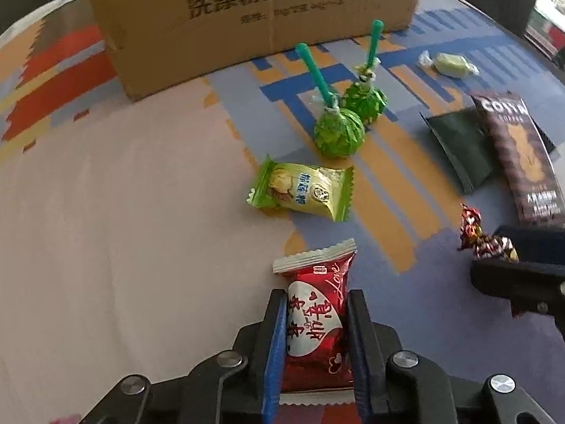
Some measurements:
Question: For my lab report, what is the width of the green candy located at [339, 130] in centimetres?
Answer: 2.4 cm.

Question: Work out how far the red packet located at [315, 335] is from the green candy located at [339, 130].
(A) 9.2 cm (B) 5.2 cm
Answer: A

